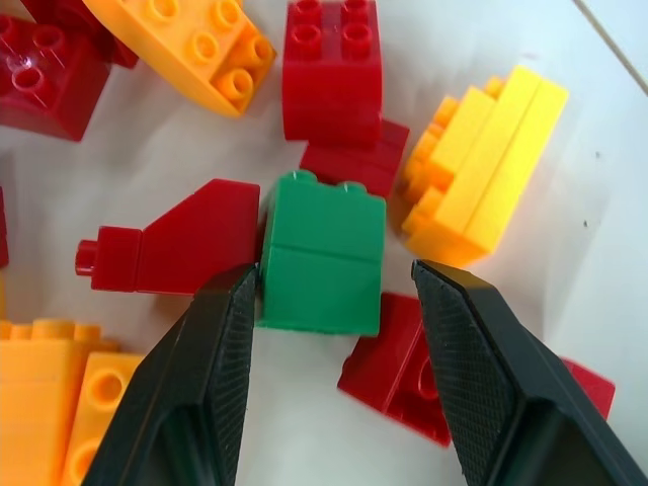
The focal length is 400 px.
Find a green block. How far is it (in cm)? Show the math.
Pixel: (321, 265)
Edge pixels: (317, 331), (326, 185)
Span in the image = sqrt((326 - 317)^2 + (331 - 185)^2) = 146 px
True span ≈ 3.9 cm
Distance from the camera = focal length * true span / span in the image = 400 * 3.9 / 146 = 10.7 cm
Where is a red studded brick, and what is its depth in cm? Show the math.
Pixel: (332, 67)
Edge pixels: (282, 74), (382, 74)
Span in the image = 382 - 282 = 100 px
True span ≈ 2.7 cm
Distance from the camera = focal length * true span / span in the image = 400 * 2.7 / 100 = 10.8 cm
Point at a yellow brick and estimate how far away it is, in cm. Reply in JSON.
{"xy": [481, 168], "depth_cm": 10.6}
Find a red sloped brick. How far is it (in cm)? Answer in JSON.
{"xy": [172, 249], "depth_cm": 10.0}
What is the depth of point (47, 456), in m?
0.08
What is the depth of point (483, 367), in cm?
6.7
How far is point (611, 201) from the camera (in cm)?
13.5
